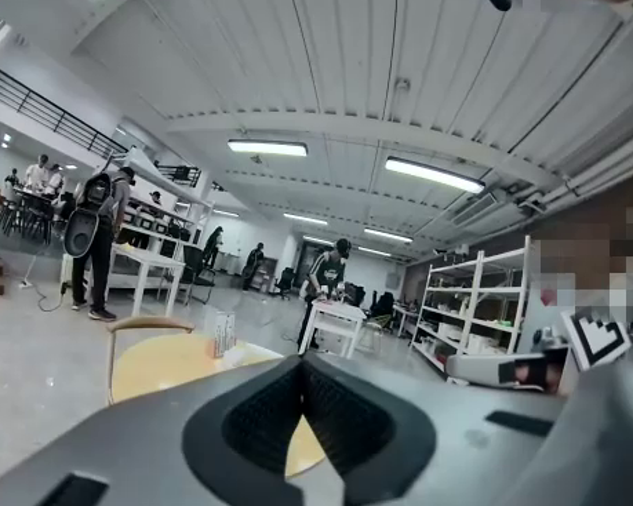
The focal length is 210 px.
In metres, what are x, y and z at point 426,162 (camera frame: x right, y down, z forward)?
(1.512, -1.229, 2.562)

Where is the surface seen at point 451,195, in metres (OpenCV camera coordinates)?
(2.278, -0.966, 3.156)

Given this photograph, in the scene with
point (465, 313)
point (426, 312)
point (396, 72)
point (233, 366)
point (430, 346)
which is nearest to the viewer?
point (233, 366)

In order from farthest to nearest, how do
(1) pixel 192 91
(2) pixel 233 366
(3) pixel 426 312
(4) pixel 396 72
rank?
1. (3) pixel 426 312
2. (1) pixel 192 91
3. (4) pixel 396 72
4. (2) pixel 233 366

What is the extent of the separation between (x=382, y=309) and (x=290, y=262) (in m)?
2.764

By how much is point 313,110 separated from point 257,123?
751mm

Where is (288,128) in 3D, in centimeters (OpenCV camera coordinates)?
(-31.4, -151.9, 230.5)

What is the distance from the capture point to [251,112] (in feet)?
7.784

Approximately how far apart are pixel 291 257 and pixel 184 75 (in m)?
4.390

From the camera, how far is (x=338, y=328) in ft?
7.398

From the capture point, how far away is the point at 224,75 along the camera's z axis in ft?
5.812

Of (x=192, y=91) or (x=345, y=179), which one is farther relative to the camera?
(x=345, y=179)

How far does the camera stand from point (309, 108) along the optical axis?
2.174 meters

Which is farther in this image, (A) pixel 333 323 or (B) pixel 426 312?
(B) pixel 426 312

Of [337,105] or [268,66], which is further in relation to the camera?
[337,105]

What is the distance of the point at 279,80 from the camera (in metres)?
1.821

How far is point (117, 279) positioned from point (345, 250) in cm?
339.4

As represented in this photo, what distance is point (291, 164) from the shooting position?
365.7cm

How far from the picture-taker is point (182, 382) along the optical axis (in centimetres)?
39.0

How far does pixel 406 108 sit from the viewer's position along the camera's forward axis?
1845 millimetres

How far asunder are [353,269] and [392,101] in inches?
170.22

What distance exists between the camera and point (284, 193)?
4.879 meters

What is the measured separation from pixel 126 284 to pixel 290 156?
3.306 m
